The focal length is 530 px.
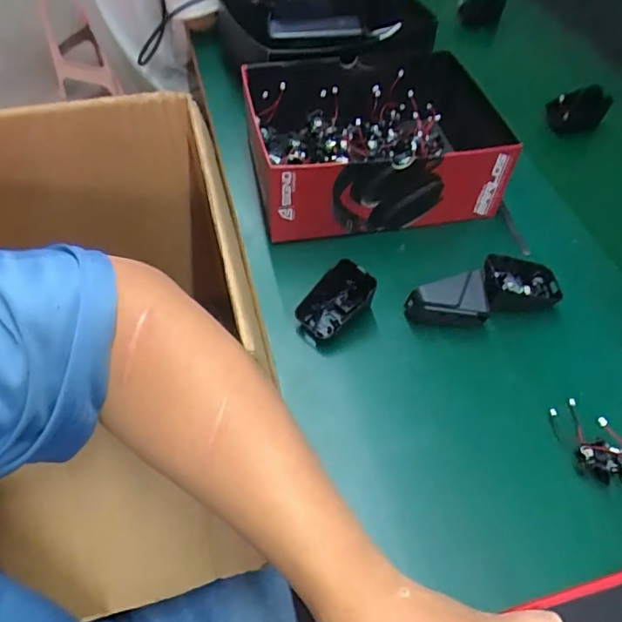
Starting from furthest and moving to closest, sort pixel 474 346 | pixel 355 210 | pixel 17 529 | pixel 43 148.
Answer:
pixel 43 148
pixel 355 210
pixel 474 346
pixel 17 529

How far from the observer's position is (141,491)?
0.404 meters

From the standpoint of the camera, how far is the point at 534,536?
0.357 meters

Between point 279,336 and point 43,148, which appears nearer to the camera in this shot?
point 279,336

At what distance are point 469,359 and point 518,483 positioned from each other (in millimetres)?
107

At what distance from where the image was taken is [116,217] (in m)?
0.669

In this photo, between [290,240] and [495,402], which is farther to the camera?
[290,240]

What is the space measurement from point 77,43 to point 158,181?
1132 mm

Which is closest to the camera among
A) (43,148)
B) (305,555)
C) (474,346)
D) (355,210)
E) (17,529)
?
(305,555)

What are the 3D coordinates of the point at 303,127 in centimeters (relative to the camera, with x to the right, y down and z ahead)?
(-0.8, -20.3, 58.7)

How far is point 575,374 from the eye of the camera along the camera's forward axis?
433mm

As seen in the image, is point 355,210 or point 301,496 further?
point 355,210

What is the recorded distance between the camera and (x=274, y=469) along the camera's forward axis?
303 mm

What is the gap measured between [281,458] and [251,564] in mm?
166

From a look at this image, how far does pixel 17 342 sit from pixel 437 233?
1.317 feet

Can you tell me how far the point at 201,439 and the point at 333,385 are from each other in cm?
15.9

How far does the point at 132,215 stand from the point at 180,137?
138 mm

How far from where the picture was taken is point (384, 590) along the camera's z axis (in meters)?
0.295

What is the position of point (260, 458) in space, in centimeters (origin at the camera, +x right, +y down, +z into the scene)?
(-2.9, 8.4, 30.2)

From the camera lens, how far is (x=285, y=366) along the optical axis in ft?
1.493

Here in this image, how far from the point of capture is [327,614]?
0.286m

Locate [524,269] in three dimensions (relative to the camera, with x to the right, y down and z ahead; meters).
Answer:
(0.193, -0.037, 0.479)

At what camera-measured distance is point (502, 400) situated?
1.370 ft
